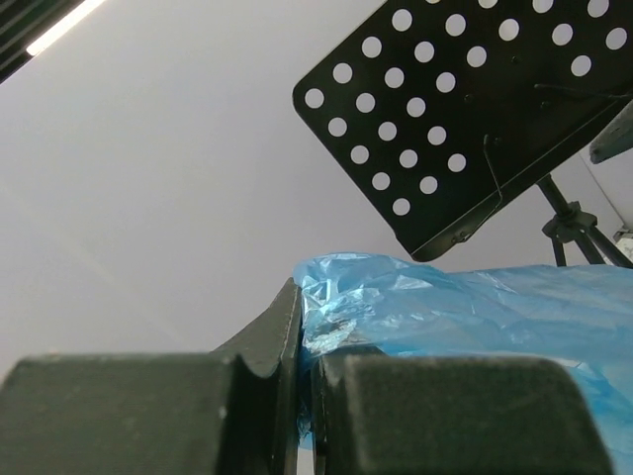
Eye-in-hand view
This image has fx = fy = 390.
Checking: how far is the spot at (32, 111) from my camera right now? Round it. 55 centimeters
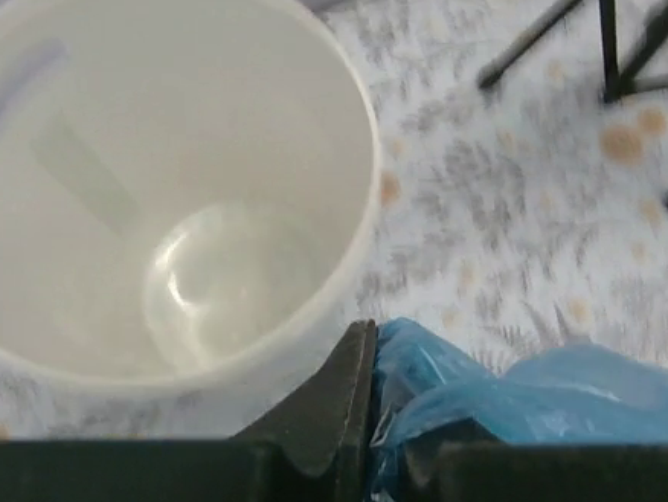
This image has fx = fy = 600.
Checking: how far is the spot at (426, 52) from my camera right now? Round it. 56 centimeters
